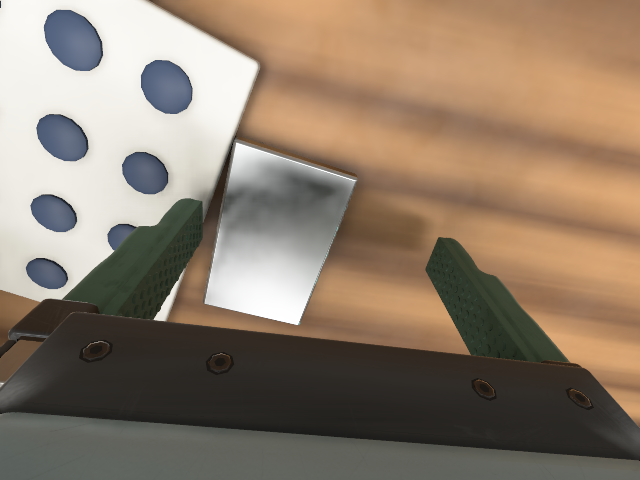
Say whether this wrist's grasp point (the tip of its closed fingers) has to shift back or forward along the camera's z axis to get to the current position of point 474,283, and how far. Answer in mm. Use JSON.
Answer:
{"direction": "back", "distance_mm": 31}

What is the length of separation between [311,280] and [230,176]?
0.071 metres

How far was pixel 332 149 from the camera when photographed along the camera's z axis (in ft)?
0.496

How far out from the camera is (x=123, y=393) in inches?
1.93

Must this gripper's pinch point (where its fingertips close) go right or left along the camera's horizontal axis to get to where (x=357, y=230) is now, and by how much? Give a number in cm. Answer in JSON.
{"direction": "right", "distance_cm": 2.0}

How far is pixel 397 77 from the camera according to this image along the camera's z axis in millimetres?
137

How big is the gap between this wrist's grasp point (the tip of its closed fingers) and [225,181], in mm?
55

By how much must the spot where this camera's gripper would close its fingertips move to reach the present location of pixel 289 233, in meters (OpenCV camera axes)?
(-0.016, -0.002, 0.011)

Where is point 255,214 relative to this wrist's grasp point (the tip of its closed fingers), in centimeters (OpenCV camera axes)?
(-3.3, -1.1, 0.6)

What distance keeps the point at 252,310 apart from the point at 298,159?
3.73 inches

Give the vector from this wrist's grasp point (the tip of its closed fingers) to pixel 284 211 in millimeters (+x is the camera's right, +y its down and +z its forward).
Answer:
(-18, -13, 5)

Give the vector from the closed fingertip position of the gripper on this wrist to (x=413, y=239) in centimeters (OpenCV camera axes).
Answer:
(5.1, 0.1, 2.4)

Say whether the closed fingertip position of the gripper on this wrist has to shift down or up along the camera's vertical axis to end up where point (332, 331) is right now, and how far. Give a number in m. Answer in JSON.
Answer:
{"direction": "down", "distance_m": 0.061}

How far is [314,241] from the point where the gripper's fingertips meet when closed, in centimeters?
1.5

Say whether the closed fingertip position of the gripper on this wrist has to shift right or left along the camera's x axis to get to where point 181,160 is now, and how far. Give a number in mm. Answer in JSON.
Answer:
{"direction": "left", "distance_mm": 63}

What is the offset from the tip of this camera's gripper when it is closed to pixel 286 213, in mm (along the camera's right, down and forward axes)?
(-17, -12, 6)

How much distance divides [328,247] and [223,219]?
5.5 cm

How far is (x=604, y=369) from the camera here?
234 millimetres

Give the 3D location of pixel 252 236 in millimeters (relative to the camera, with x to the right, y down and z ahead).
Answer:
(-35, -2, 165)

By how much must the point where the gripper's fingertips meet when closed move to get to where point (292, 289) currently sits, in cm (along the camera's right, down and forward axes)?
(-1.6, 3.0, 2.9)
